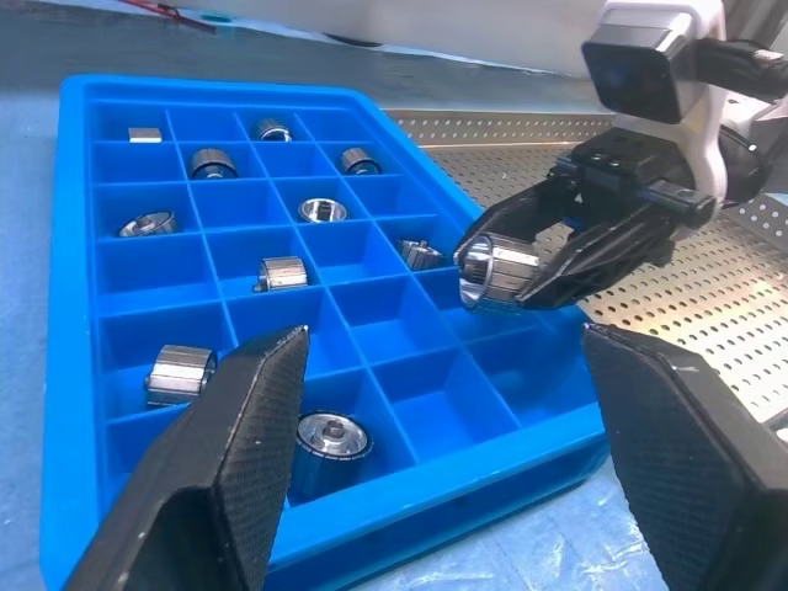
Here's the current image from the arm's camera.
Q: open gripper how much for the metal roller located at (499, 265)?
A: About 3.0 cm.
Q: Depth reading at the metal roller located at (499, 265)?
A: About 19.9 cm.
